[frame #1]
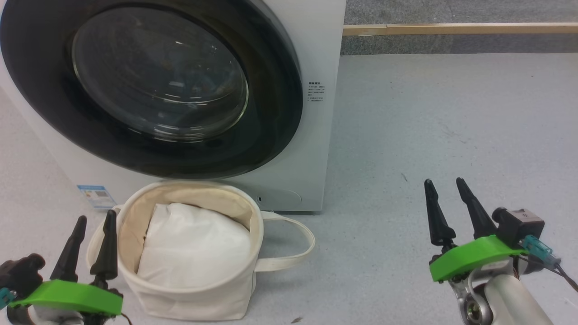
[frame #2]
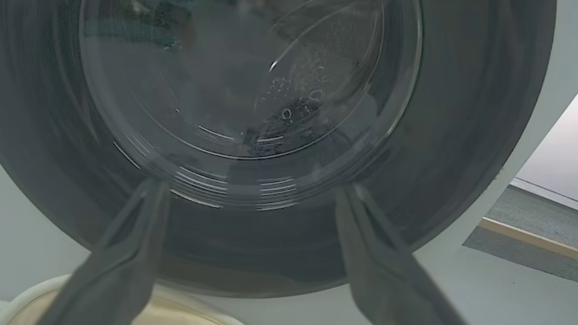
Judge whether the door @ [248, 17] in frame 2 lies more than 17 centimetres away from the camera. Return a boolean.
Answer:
True
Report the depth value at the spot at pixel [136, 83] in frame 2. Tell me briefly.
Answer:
It's 41.2 centimetres away.
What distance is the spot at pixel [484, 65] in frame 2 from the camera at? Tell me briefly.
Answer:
It's 36.8 centimetres away.
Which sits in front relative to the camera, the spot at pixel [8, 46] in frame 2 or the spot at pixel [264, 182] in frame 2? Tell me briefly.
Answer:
the spot at pixel [8, 46] in frame 2
